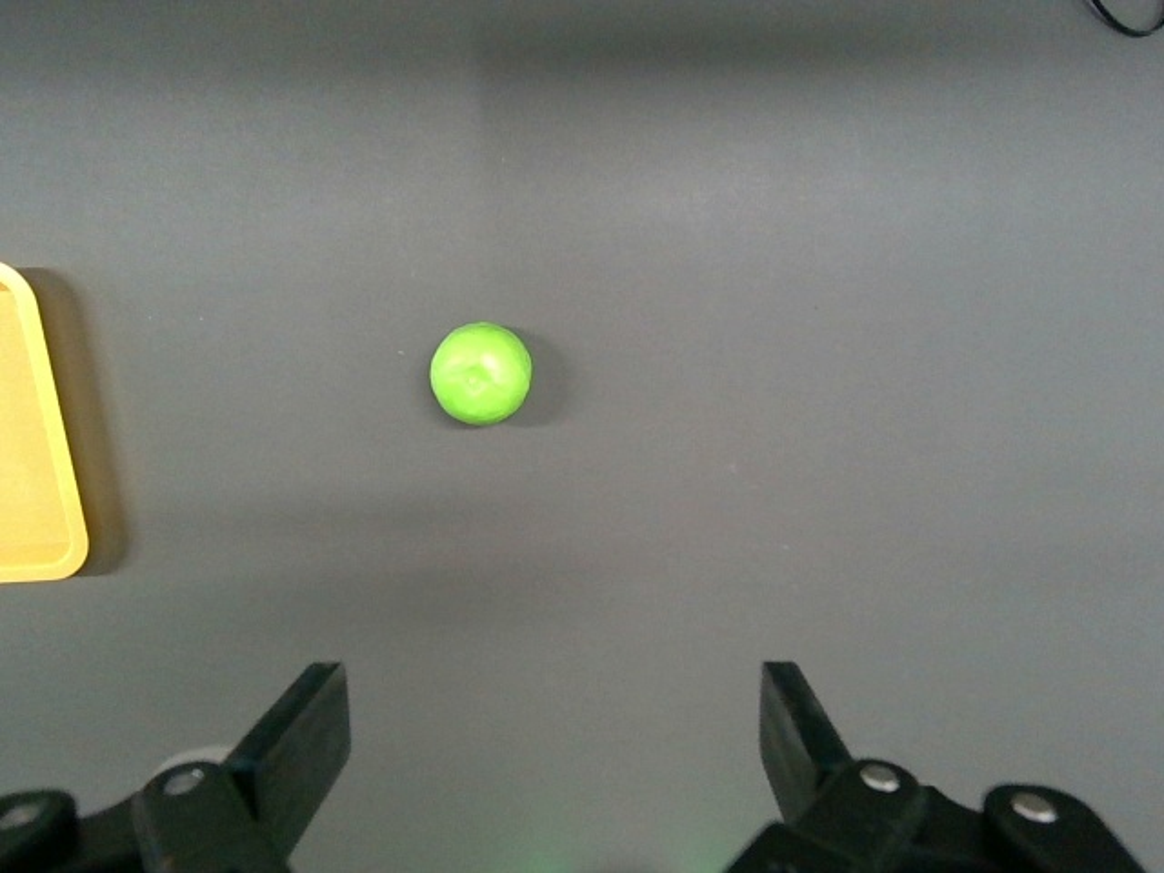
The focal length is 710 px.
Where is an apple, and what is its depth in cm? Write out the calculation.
Location: (482, 373)
Opposite edges: (481, 322), (481, 426)
Span in pixels = 426 - 322 = 104 px
True span ≈ 7.7 cm
Distance from the camera = focal length * true span / span in pixels = 710 * 7.7 / 104 = 52.6 cm
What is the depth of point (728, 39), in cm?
52.3
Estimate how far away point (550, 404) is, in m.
0.58
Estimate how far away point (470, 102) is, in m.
0.53
